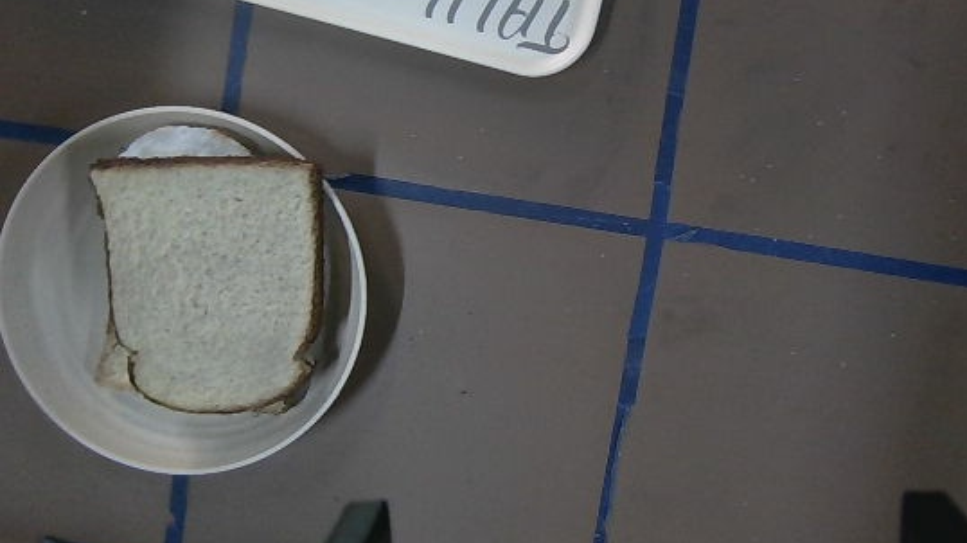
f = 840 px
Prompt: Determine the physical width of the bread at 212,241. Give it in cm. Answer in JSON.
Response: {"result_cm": 10.7}

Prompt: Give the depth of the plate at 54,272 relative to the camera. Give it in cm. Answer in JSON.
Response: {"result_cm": 46.7}

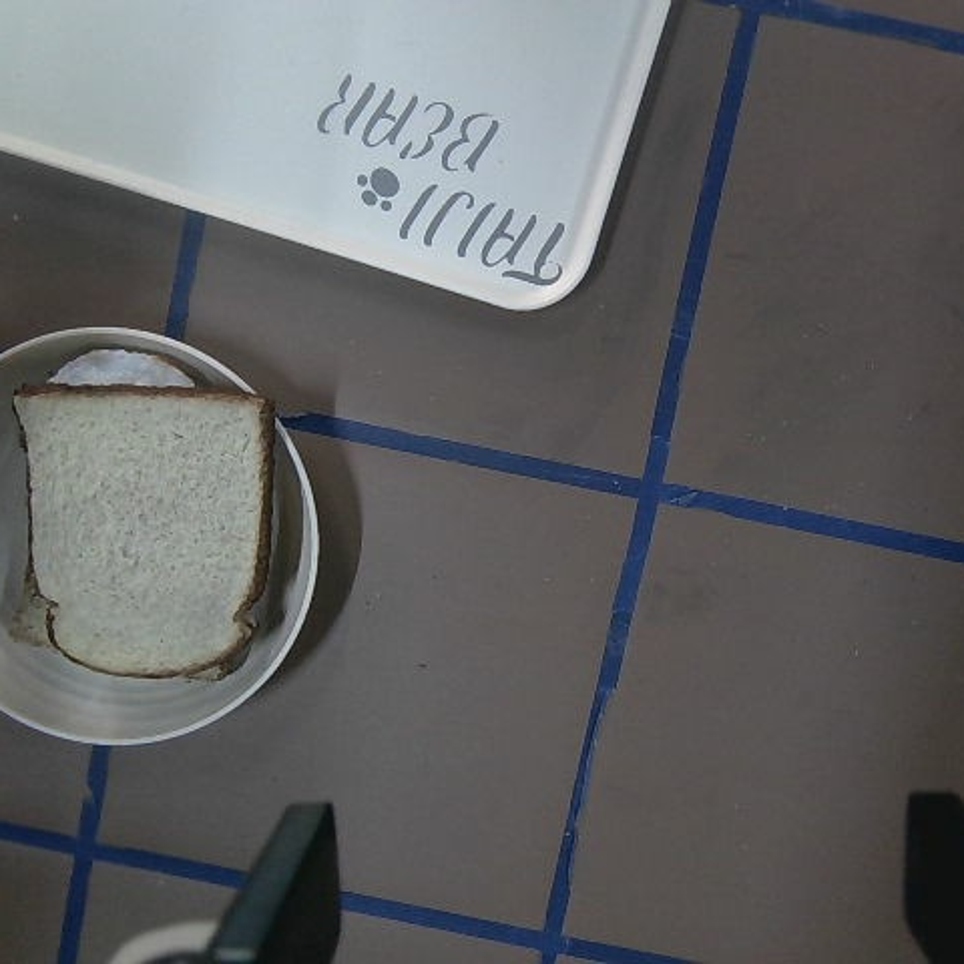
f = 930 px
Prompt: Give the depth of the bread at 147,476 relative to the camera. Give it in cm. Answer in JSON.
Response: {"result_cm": 42.4}

